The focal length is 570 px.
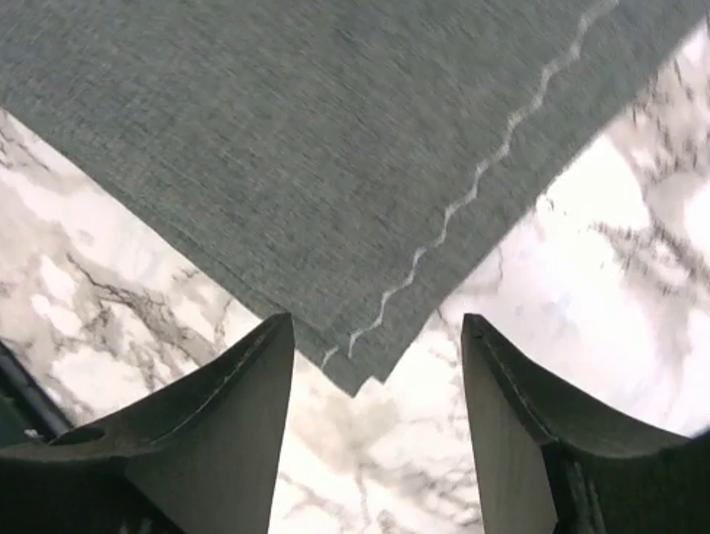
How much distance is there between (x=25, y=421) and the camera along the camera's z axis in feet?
1.04

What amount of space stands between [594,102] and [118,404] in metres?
0.27

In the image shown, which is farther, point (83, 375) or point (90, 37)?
point (83, 375)

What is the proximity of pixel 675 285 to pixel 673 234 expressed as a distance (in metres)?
0.02

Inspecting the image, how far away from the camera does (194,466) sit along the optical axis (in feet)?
0.27

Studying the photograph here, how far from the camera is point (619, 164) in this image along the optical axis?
0.758 feet

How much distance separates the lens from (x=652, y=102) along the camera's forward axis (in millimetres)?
221

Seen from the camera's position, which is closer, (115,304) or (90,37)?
(90,37)

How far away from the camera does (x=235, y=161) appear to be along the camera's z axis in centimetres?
24.5

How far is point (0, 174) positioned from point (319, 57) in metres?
0.16

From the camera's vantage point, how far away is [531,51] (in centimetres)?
22.1

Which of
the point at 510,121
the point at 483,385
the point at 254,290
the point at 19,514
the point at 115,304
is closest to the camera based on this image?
the point at 19,514

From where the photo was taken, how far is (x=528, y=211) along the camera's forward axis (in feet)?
0.80

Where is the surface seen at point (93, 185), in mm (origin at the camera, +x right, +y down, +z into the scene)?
(-119, -37, 267)

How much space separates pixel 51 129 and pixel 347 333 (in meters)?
0.15

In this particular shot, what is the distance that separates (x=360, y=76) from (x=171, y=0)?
0.08 metres

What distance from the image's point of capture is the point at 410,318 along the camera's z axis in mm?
245

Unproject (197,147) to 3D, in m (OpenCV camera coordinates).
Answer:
(-0.065, -0.050, 0.242)

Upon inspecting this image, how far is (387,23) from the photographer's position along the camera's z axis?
0.739 feet

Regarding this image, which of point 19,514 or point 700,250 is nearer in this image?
point 19,514

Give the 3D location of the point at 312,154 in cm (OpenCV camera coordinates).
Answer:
(-1.8, -4.8, 24.3)

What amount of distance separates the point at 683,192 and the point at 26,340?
0.32 m

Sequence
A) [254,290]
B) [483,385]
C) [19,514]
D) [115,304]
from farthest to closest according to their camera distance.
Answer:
[115,304]
[254,290]
[483,385]
[19,514]
